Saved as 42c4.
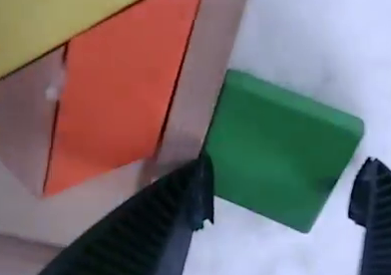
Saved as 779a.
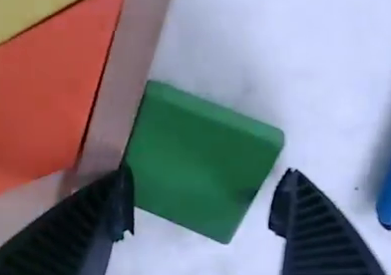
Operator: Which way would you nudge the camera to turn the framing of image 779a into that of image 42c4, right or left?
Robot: left
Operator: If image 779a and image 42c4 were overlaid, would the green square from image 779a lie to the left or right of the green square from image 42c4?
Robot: left
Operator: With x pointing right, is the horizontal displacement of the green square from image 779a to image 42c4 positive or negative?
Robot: positive
